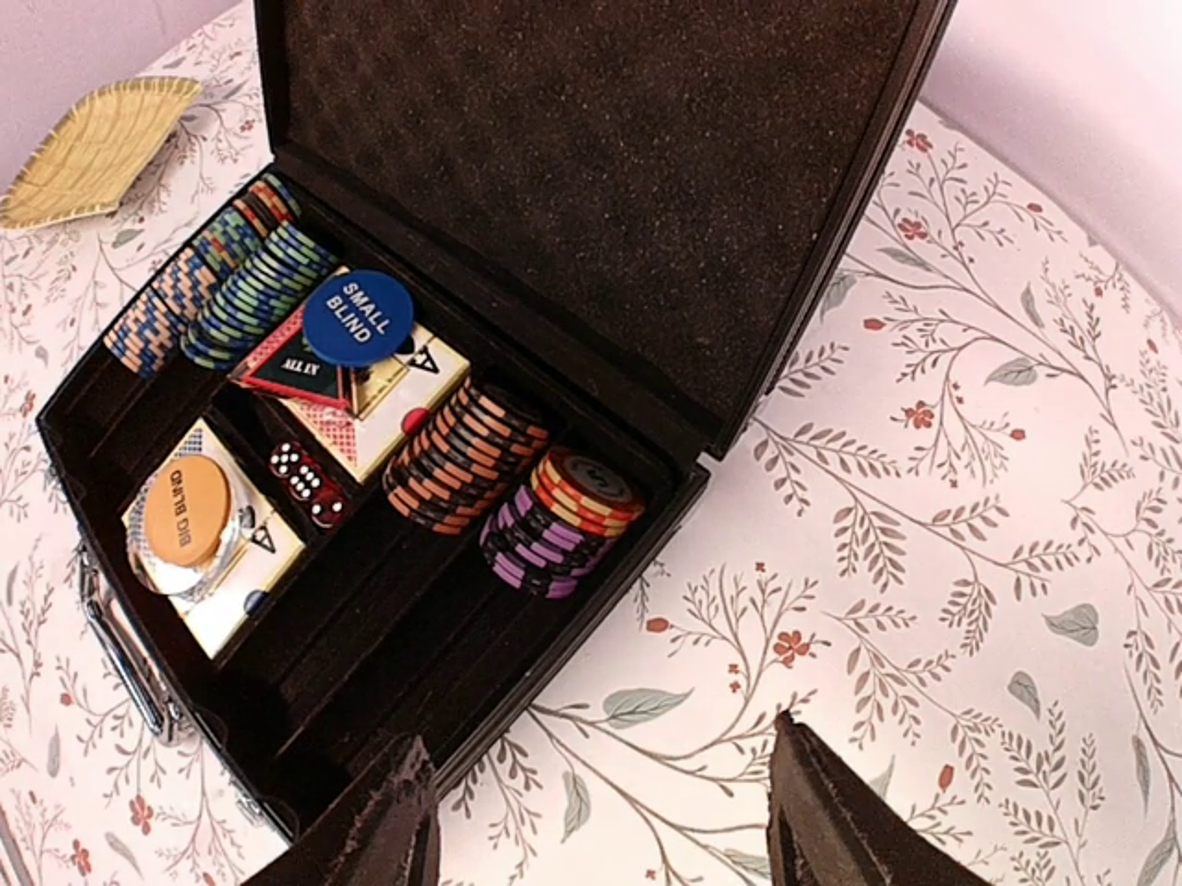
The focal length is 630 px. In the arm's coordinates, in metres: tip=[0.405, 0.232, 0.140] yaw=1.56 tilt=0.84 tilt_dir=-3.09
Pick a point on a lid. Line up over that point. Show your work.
Lid: at (634, 183)
Going straight down, the gripper lands at: (629, 720)
Error right in the image ≈ 0.011 m
Error up in the image ≈ 0.153 m
Image right, in the arm's axes = (cos(yaw), sin(yaw)) = (cos(1.56), sin(1.56)) = (0.011, 1.000)
Image up, in the arm's axes = (-sin(yaw), cos(yaw)) = (-1.000, 0.011)
Move = error right × image right + error up × image up = 0.011 × (0.011, 1.000) + 0.153 × (-1.000, 0.011) = (-0.153, 0.013) m
Target = tip + move = (0.405, 0.232) + (-0.153, 0.013) = (0.252, 0.245) m
Length of the move = √((-0.153)² + 0.013²) = 0.154 m
Lined up before the move (within 0.02 m)? 0.154 ≥ 0.02, so no
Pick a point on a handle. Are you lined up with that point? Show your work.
Handle: at (161, 715)
Going straight down, the gripper lands at: (629, 720)
Error right in the image ≈ -0.212 m
Error up in the image ≈ -0.014 m
Image right, in the arm's axes = (cos(yaw), sin(yaw)) = (cos(1.56), sin(1.56)) = (0.011, 1.000)
Image up, in the arm's axes = (-sin(yaw), cos(yaw)) = (-1.000, 0.011)
Move = error right × image right + error up × image up = -0.212 × (0.011, 1.000) + (-0.014) × (-1.000, 0.011) = (0.012, -0.212) m
Target = tip + move = (0.405, 0.232) + (0.012, -0.212) = (0.417, 0.020) m
Length of the move = √(0.012² + (-0.212)²) = 0.212 m
Lined up (within 0.02 m)? 0.212 ≥ 0.02, so no
